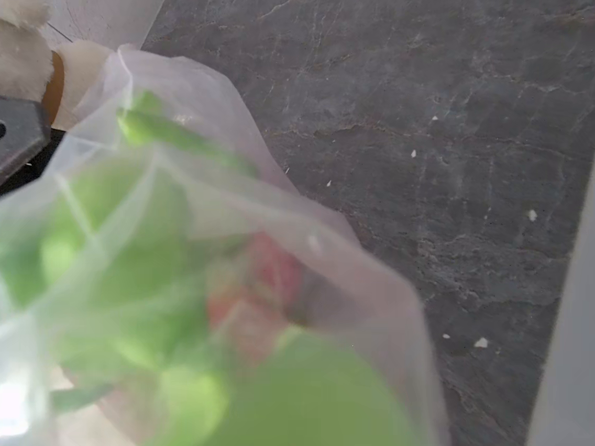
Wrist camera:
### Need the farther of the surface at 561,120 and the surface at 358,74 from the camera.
the surface at 358,74

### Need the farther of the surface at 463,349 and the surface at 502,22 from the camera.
the surface at 502,22

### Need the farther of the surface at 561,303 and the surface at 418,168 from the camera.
the surface at 418,168

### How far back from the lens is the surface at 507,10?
~0.253 m

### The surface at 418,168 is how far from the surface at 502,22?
~0.095 m

